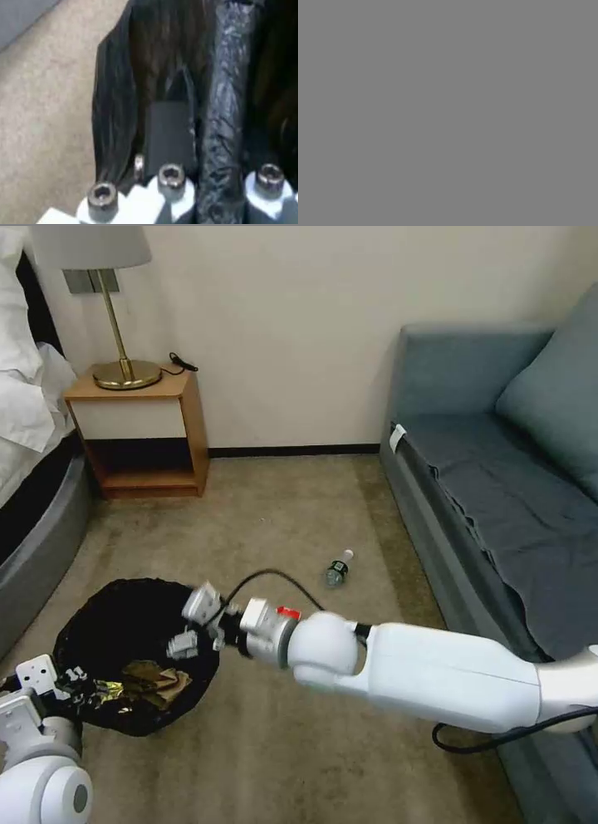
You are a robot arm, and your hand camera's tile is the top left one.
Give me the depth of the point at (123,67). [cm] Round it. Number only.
17
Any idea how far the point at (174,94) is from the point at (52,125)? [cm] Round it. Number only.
44
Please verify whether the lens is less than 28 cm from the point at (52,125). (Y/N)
N.
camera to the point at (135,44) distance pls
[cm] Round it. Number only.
16
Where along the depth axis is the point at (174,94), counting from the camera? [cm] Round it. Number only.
13
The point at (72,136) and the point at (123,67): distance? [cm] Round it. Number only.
38
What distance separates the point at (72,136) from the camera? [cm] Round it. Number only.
53
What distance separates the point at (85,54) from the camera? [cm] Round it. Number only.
61
